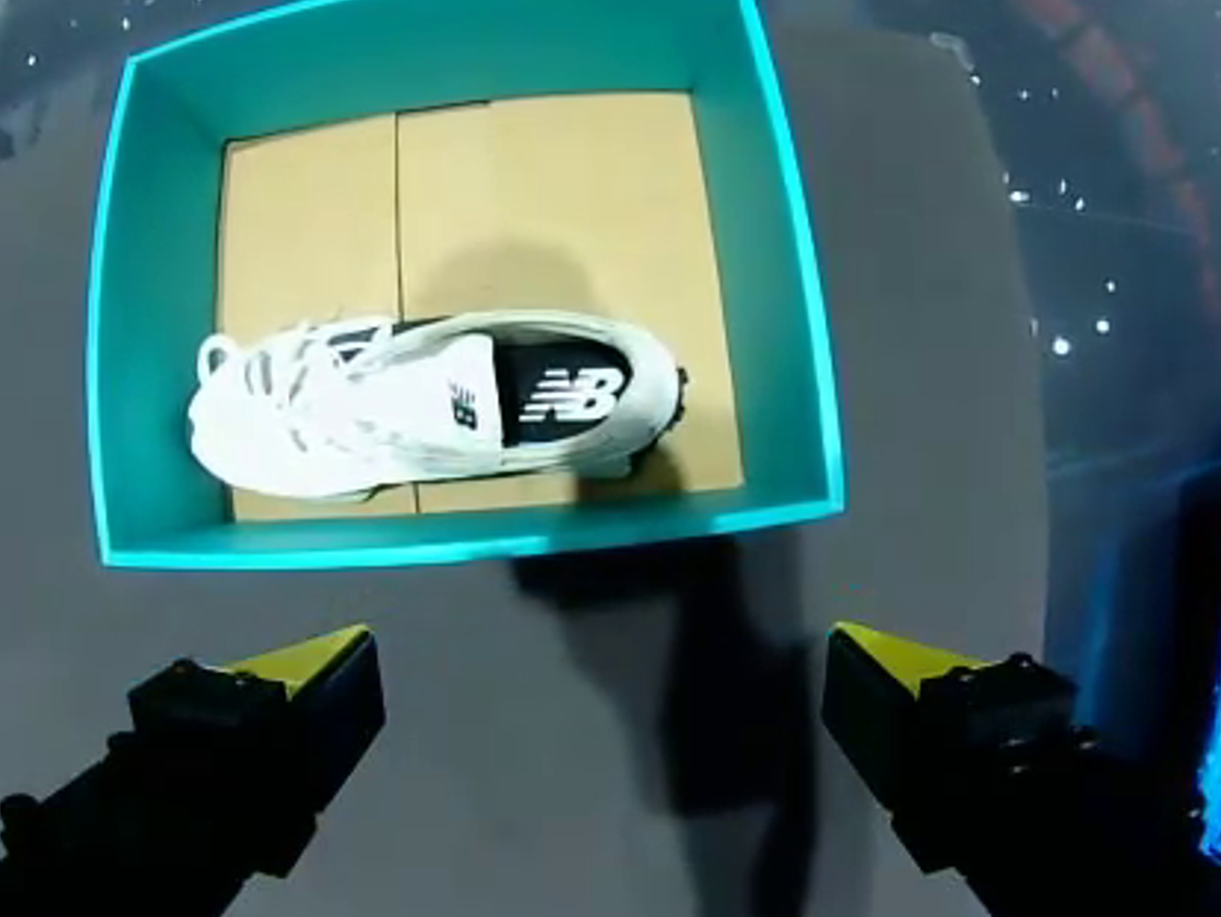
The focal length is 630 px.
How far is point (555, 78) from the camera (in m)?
0.379
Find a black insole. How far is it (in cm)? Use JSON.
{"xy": [561, 390], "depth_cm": 35.2}
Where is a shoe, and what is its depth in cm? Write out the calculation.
Pixel: (343, 411)
Edges: (430, 322), (442, 478)
Apparent size = √((442 − 430)² + (478 − 322)²) = 156 px
Real size ≈ 7.8 cm
Distance from the camera = focal length × real size ÷ apparent size = 630 × 7.8 ÷ 156 = 31.5 cm
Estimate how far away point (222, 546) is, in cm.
26.8
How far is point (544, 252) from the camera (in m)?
0.400
